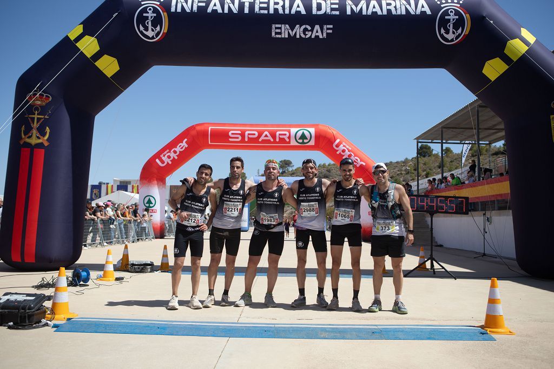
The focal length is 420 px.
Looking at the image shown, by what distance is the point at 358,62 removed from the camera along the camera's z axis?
8.27m

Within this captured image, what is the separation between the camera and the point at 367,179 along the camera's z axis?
53.3 ft

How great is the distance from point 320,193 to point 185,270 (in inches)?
177

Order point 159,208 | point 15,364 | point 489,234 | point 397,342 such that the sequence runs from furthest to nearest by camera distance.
point 159,208
point 489,234
point 397,342
point 15,364

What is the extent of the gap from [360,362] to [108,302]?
11.9 ft

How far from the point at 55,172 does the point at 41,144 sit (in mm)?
585

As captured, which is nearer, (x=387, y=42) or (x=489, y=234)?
(x=387, y=42)

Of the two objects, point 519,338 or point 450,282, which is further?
point 450,282

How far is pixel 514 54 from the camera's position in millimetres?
7793

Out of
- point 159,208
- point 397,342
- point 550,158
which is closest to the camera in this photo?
point 397,342

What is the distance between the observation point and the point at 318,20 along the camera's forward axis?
25.8 feet

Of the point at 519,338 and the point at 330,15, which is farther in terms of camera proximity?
the point at 330,15

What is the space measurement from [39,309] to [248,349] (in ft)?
7.73

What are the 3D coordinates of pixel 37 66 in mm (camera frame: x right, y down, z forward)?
(-4586, -2259, 8109)

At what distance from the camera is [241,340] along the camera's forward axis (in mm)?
4047

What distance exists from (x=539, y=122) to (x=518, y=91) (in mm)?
706

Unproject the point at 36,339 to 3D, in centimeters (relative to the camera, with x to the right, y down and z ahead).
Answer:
(-226, 146, 399)

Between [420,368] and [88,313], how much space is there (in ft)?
12.3

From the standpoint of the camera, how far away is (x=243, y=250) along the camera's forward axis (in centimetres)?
1565

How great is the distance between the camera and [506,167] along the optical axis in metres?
14.8

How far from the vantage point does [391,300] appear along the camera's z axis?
6.23m

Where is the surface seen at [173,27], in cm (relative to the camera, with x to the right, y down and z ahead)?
(-193, -292, 788)

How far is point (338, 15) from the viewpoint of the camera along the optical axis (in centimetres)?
783
